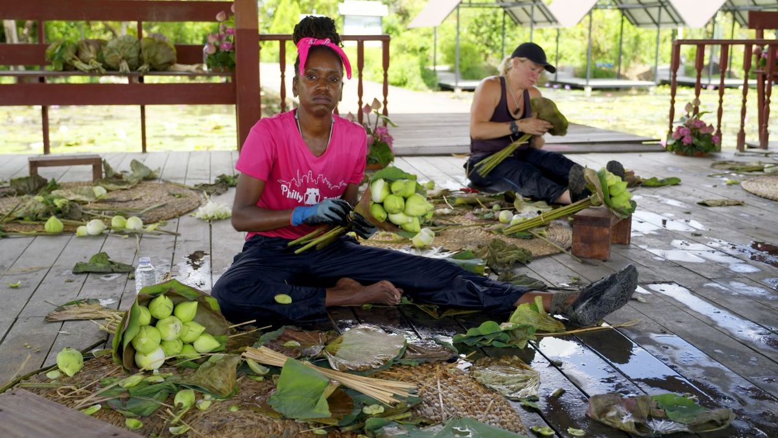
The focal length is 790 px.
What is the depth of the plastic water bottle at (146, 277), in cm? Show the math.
Edge pixels: (148, 257), (137, 293)
Physical span ≈ 15.2 cm
Span in pixels = √((148 - 137)² + (293 - 257)²) = 38 px
Distance from the camera = focal length × physical span / span in pixels = 790 × 15.2 / 38 = 316.0 cm
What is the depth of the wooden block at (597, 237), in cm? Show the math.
Edge pixels: (571, 234), (631, 234)
Physical span ≈ 29.2 cm
Span in pixels = 631 - 571 = 60 px
Distance from the camera = focal length × physical span / span in pixels = 790 × 29.2 / 60 = 384.5 cm
